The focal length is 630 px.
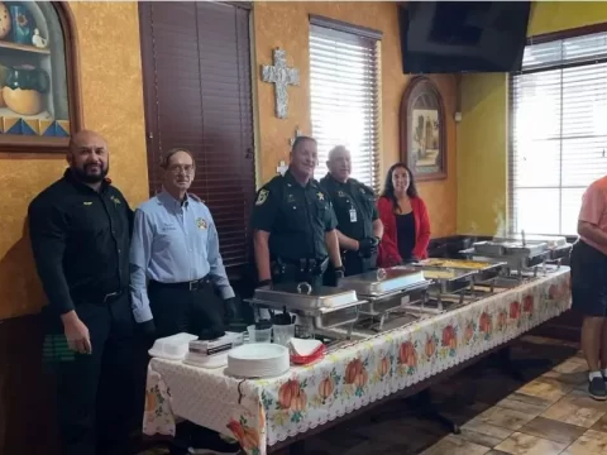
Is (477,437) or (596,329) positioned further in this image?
(596,329)

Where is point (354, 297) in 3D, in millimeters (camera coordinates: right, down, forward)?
(207, 284, 2538)

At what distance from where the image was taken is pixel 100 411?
2.93 metres

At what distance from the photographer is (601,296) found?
3659mm

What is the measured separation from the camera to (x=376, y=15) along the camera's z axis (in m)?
4.57

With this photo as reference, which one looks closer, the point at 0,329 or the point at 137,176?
the point at 0,329

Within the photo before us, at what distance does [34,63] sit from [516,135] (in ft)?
12.7

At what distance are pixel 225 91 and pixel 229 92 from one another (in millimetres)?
30

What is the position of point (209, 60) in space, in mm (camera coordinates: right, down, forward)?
(-517, -919, 3438)

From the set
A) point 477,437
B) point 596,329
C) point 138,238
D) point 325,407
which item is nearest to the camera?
point 325,407

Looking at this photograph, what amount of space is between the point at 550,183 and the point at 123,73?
140 inches

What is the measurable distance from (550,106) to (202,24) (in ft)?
9.85

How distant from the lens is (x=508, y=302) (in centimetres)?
339

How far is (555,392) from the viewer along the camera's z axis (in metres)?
3.79

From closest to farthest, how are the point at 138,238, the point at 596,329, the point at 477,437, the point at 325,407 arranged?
the point at 325,407 < the point at 138,238 < the point at 477,437 < the point at 596,329

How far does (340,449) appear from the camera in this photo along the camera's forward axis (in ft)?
10.1

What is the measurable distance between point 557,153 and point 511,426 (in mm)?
2554

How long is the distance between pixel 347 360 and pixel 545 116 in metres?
3.56

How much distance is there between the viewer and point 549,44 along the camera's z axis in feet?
16.2

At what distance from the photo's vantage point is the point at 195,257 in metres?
2.80

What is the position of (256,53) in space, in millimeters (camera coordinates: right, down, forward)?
(-279, -1023, 3690)

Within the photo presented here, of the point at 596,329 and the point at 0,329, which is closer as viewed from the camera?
the point at 0,329

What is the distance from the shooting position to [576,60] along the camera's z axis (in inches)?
190
